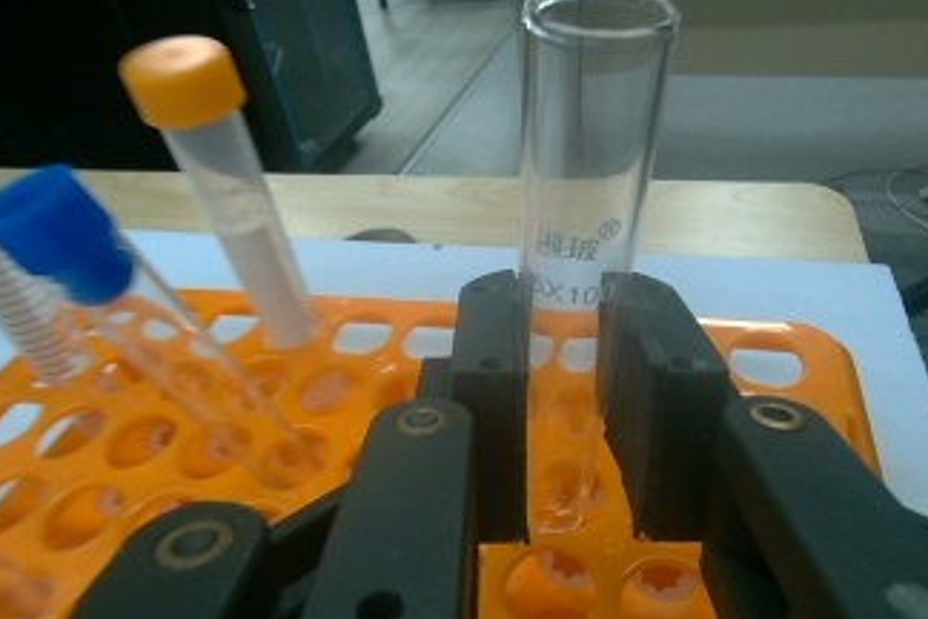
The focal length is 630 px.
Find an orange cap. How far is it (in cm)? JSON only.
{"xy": [179, 73], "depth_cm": 12.4}
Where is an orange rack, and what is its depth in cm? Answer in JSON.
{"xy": [64, 462], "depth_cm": 15.8}
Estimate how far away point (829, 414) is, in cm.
14.5
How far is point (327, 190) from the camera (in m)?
0.398
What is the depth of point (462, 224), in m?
0.351
